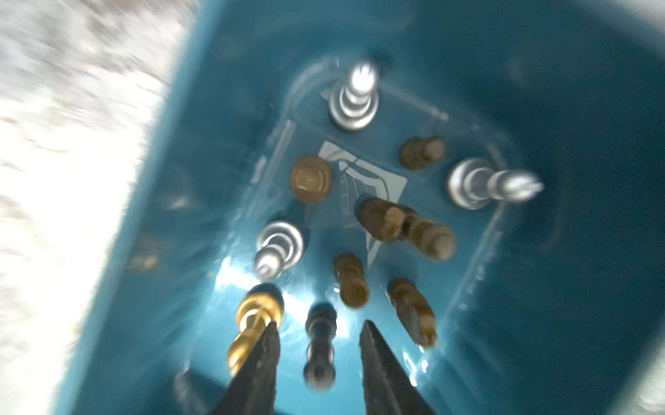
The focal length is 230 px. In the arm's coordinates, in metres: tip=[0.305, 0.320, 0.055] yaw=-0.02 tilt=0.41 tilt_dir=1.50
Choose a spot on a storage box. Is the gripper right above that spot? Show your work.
Storage box: pixel (540, 251)
Where the gripper would land: (322, 292)
Offset right in the image ≈ 0.107 m
Offset up in the image ≈ 0.027 m
Image right, in the arm's axes = (cos(yaw), sin(yaw)) = (cos(-0.02), sin(-0.02)) = (1.000, -0.020)
Image up, in the arm's axes = (-sin(yaw), cos(yaw)) = (0.020, 1.000)
Move = offset right × image right + offset up × image up = 0.107 × (1.000, -0.020) + 0.027 × (0.020, 1.000) = (0.108, 0.025) m
New position = tip + move = (0.305, 0.320) + (0.108, 0.025) = (0.413, 0.345) m
Distance to move = √(0.108² + 0.025²) = 0.111 m
Lined up (within 0.02 m)? 0.111 ≥ 0.02, so no
